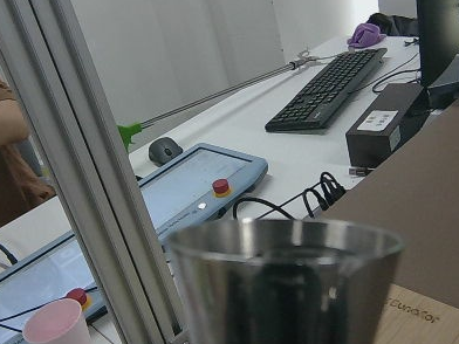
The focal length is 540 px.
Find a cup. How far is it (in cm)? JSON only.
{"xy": [282, 296], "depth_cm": 17.8}
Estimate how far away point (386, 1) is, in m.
2.52
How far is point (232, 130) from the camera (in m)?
1.28
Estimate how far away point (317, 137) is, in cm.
113.0
